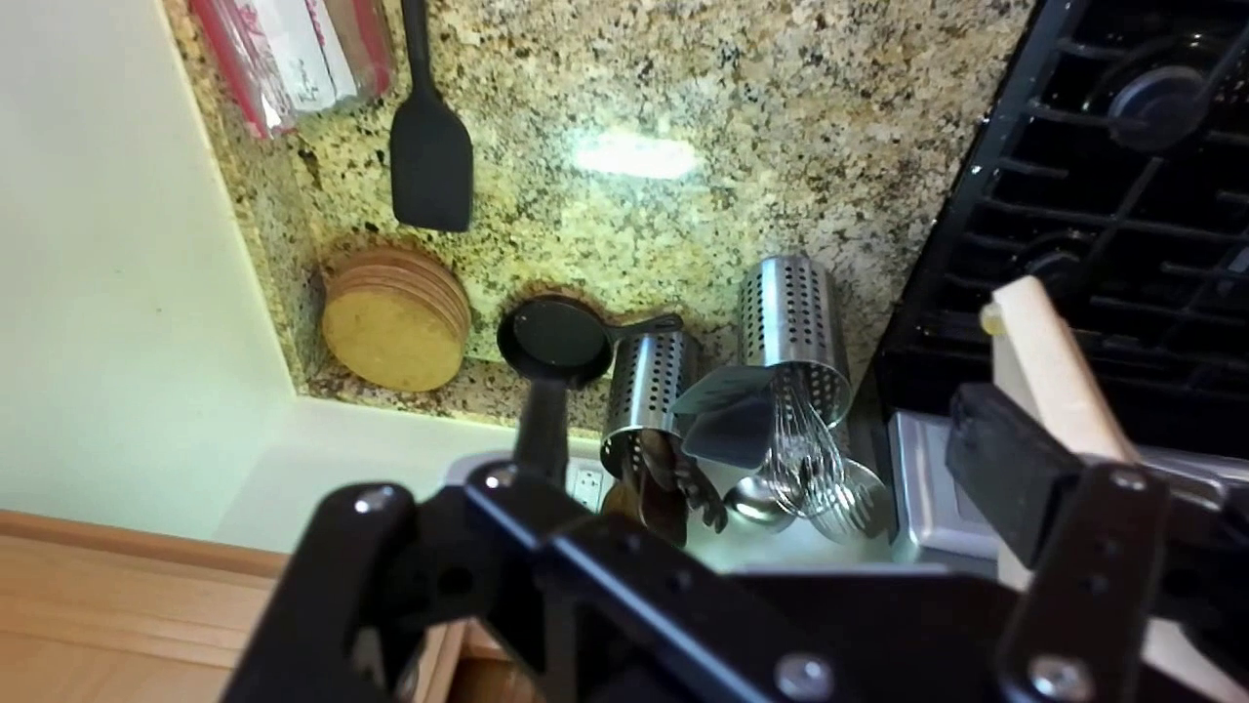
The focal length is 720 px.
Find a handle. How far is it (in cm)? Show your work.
Pixel: (665, 323)
Edge pixels: (607, 334), (682, 320)
Span in the image = sqrt((682 - 607)^2 + (334 - 320)^2) = 76 px
True span: about 10.2 cm
Distance = focal length * true span / span in the image = 720 * 10.2 / 76 = 96.6 cm
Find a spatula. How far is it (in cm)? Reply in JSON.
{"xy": [431, 144], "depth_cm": 79.4}
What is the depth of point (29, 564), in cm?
46.4
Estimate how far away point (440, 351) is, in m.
0.925
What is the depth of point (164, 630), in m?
0.441
